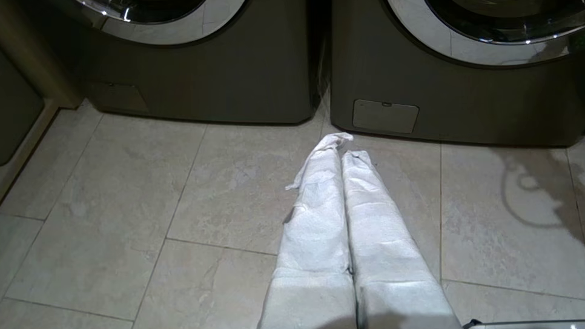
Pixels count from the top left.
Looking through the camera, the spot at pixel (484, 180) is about 40.3 inches away.
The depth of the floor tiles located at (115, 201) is 42.6 inches.
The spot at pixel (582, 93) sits 34.4 inches from the camera.
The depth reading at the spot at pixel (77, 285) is 37.8 inches.
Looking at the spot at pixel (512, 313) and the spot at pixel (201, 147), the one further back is the spot at pixel (201, 147).
